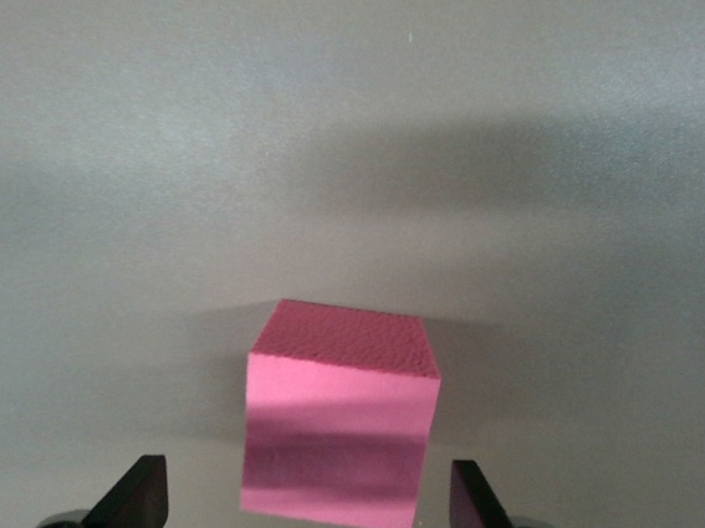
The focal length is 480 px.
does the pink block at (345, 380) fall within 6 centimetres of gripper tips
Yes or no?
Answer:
Yes.
